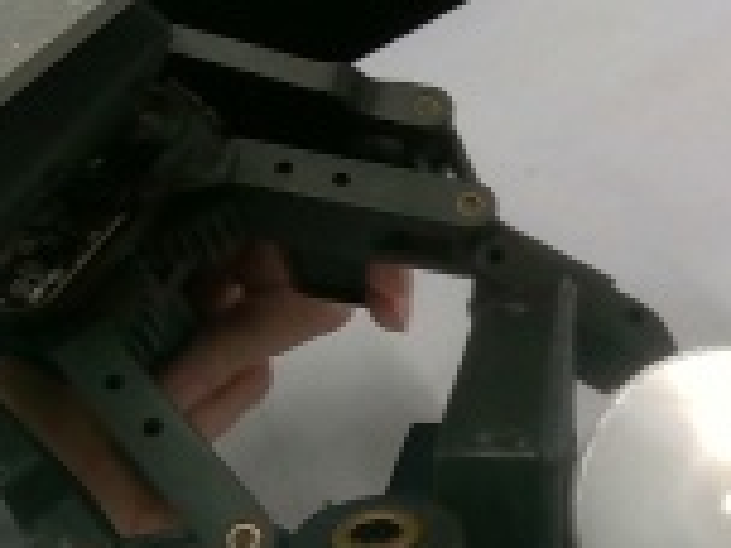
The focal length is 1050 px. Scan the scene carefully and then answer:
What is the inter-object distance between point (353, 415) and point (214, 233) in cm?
13.1

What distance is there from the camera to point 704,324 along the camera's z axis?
27.5 centimetres

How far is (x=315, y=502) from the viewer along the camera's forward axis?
0.972ft

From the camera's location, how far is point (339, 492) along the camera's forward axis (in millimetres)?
295

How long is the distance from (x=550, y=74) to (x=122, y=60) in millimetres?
267

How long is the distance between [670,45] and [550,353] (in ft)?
1.13

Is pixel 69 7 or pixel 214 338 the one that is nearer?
pixel 69 7

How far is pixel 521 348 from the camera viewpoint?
90mm

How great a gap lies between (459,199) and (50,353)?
71 mm

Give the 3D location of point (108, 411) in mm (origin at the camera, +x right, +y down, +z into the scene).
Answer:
(-39, 22, 176)

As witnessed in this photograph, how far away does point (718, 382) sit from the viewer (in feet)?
0.27

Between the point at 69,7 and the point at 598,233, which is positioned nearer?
the point at 69,7

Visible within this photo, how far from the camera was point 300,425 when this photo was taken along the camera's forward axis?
1.067 feet

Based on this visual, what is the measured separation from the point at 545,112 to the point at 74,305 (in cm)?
25.4

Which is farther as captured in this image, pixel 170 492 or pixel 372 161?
pixel 372 161

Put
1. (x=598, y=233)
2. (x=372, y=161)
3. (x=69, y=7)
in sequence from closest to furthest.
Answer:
(x=69, y=7) → (x=372, y=161) → (x=598, y=233)

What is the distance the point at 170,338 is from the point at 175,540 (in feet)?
0.17

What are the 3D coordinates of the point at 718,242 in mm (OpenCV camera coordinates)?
(105, -10, 299)

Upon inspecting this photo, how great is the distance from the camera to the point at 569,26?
45.2 centimetres

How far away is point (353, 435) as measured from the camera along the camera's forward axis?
310 mm

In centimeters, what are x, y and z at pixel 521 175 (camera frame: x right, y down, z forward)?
(5.7, -3.6, 37.7)

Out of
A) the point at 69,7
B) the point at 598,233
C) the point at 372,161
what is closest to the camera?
the point at 69,7

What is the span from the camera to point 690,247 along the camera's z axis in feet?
1.00
